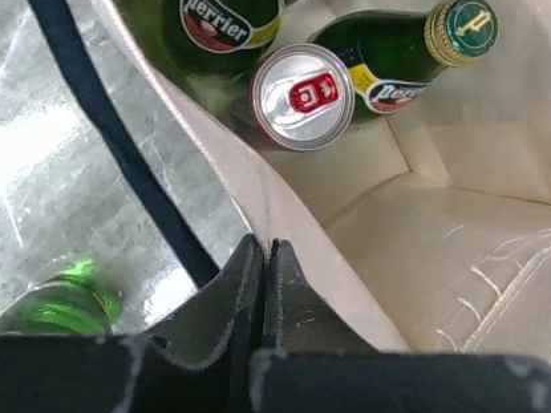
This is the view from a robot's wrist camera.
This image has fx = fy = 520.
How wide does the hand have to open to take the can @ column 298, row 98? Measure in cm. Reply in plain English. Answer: To grasp the can @ column 298, row 98, the gripper must open about 5.2 cm.
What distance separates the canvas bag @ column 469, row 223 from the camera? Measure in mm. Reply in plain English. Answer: Relative to the camera, the canvas bag @ column 469, row 223 sits at a depth of 254 mm.
